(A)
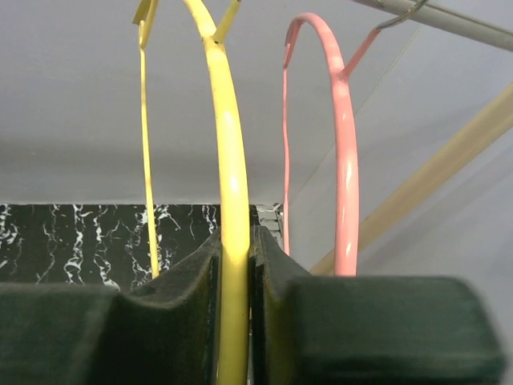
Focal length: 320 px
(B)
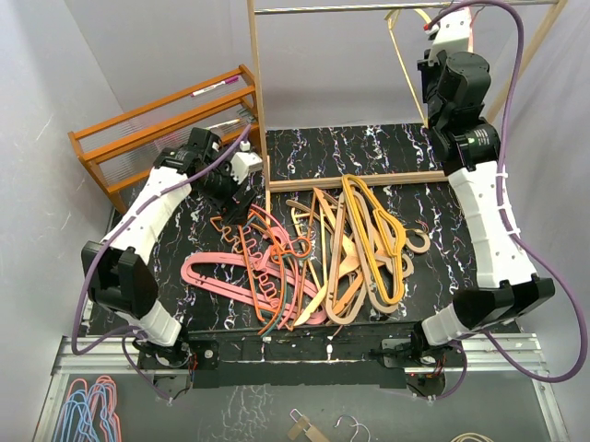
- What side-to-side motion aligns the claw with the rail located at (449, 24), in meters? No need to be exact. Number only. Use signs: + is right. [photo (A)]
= +0.11
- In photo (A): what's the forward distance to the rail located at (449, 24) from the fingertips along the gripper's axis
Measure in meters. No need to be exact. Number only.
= 0.09
